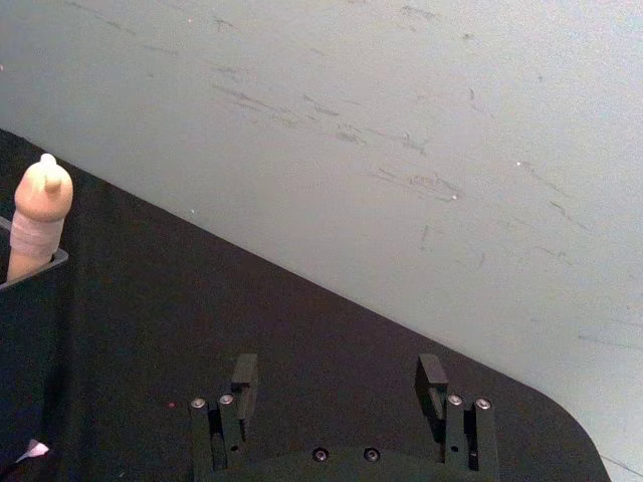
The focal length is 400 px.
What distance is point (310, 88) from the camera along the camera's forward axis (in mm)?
385

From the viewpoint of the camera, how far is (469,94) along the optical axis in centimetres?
34.8

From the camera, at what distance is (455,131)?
0.362 meters

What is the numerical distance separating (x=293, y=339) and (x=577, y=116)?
312 millimetres

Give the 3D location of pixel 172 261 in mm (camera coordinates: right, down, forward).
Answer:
(-146, 20, 392)

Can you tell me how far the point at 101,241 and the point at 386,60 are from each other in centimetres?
31.7

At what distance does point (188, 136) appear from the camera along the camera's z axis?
0.439m

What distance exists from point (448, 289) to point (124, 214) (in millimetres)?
360

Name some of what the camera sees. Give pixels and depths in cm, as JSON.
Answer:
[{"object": "spoon handle", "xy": [40, 213], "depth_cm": 13.7}]

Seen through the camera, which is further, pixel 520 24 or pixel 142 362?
pixel 520 24

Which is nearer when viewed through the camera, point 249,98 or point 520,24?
point 520,24

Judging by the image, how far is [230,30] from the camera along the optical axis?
1.265ft

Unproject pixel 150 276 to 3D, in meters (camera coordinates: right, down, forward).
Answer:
(-0.156, 0.033, 0.363)

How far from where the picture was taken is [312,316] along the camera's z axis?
398 millimetres

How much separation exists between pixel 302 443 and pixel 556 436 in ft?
0.855

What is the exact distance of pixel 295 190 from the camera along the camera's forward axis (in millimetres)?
427

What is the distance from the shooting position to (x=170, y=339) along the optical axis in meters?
0.310

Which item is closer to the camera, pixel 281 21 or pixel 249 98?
pixel 281 21
